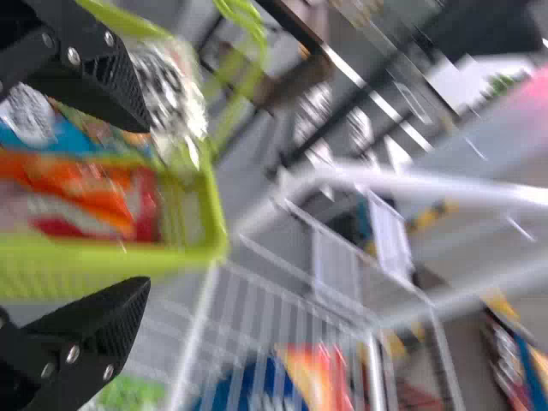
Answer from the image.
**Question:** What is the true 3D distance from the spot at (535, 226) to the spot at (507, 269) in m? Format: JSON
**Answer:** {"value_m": 1.31}

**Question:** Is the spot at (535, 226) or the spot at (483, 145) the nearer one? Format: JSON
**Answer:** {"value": "spot at (535, 226)"}

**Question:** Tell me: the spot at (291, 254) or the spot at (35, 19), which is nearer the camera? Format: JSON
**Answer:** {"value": "spot at (35, 19)"}

